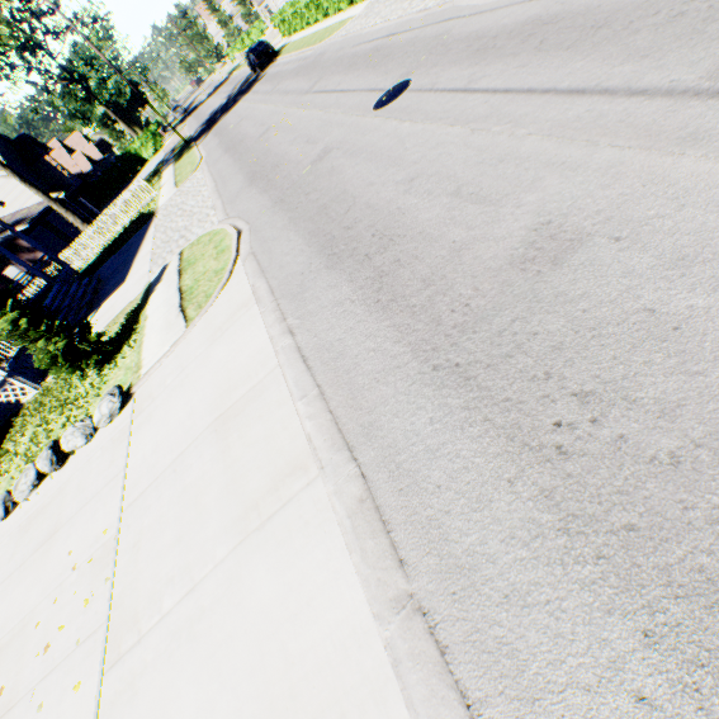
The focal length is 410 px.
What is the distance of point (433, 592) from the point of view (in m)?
2.96

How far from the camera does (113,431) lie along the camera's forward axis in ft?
26.8

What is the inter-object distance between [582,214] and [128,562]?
6780 mm

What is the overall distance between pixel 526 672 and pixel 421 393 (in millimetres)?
2223

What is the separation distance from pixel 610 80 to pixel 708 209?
2.94 meters

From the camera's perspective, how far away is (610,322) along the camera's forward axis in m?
3.24

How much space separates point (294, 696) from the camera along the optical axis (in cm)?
314

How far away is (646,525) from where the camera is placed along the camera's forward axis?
2.43 m

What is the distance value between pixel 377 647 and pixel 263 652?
3.60ft

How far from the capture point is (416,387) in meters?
4.11

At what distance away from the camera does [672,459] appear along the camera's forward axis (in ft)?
8.24

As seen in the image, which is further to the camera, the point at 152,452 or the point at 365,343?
the point at 152,452

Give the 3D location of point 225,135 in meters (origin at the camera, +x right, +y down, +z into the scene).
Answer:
(-7.74, -13.05, 23.26)

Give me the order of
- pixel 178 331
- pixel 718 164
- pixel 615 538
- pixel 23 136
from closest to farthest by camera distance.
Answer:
pixel 615 538
pixel 718 164
pixel 178 331
pixel 23 136

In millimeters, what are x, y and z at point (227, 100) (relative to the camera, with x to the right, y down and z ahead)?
(-11384, -22535, 34721)

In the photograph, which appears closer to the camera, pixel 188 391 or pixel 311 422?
pixel 311 422

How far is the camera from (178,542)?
4988 mm

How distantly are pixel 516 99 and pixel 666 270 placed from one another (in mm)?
4447

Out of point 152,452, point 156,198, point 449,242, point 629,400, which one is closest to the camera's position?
point 629,400

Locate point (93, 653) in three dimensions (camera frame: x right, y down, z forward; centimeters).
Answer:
(-300, 331, 488)

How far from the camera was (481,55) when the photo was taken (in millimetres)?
7914

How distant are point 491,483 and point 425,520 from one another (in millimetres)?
610

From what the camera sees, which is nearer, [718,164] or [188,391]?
[718,164]
